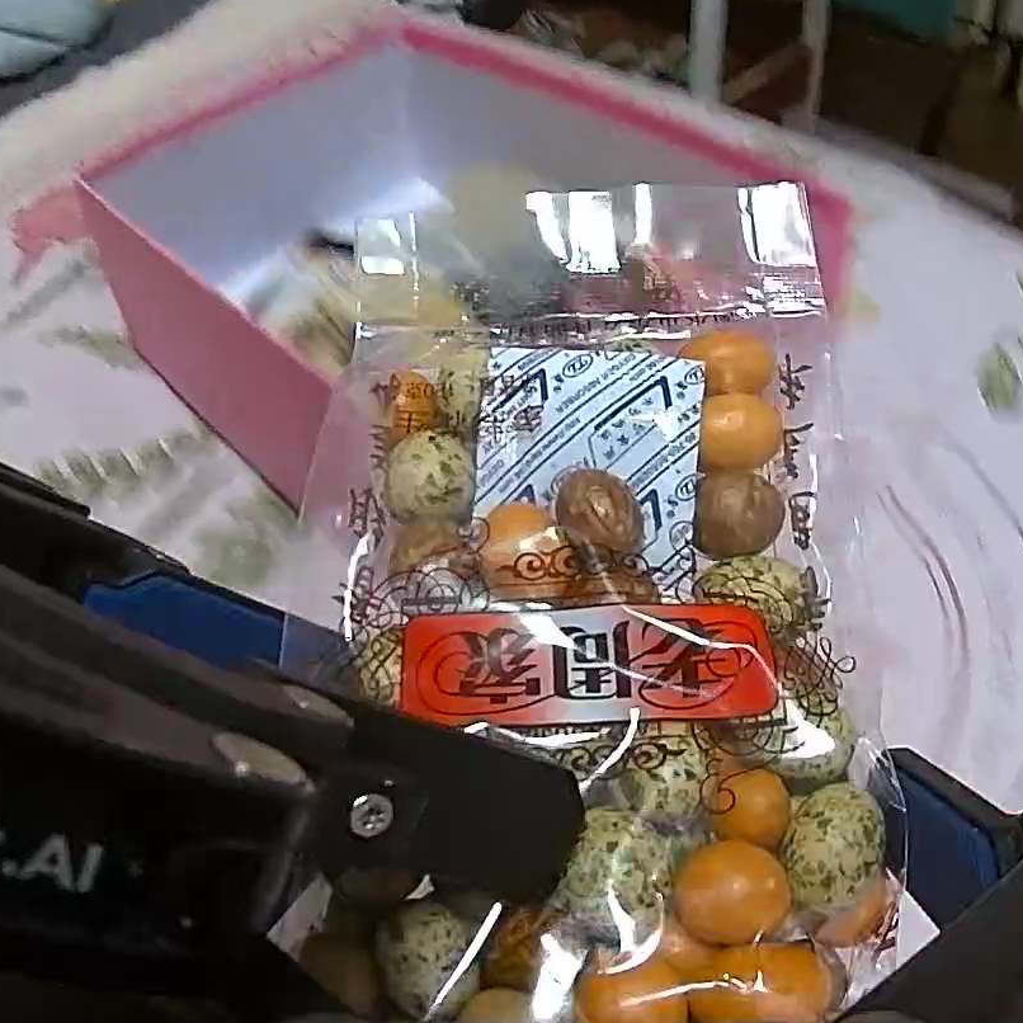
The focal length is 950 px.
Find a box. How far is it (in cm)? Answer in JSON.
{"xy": [207, 309], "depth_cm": 31.6}
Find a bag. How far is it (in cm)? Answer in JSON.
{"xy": [588, 670], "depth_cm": 13.2}
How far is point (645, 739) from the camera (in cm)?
12.7
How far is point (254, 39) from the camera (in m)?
0.73
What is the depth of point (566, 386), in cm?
16.0
